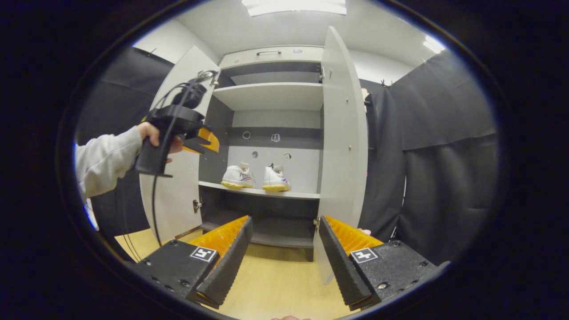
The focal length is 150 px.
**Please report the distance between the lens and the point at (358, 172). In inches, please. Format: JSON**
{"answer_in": 7.0}

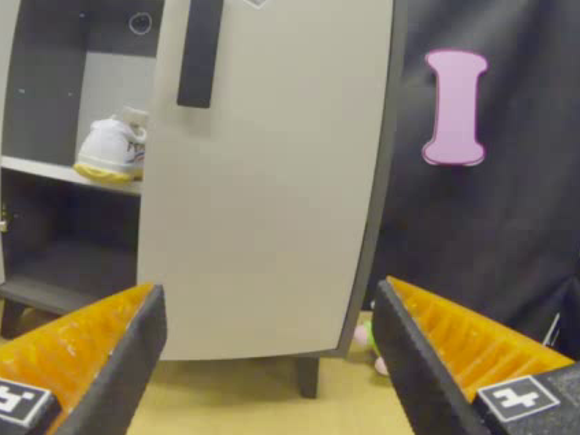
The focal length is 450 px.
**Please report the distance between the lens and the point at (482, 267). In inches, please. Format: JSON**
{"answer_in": 45.1}

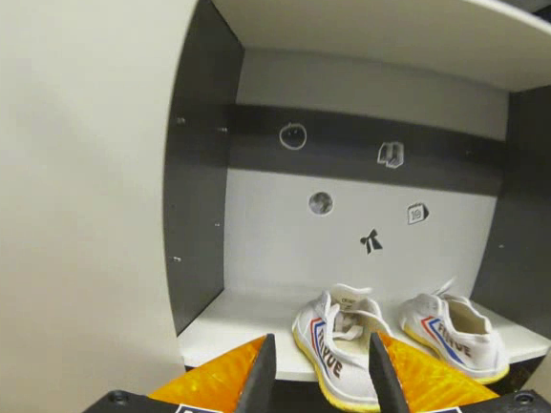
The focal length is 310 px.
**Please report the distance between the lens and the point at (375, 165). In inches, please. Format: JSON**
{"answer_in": 16.8}

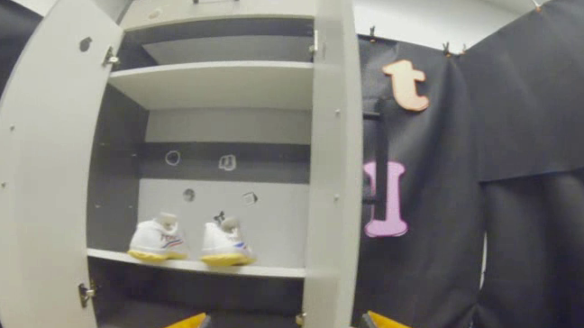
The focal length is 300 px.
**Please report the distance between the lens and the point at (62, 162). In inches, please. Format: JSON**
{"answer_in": 16.4}

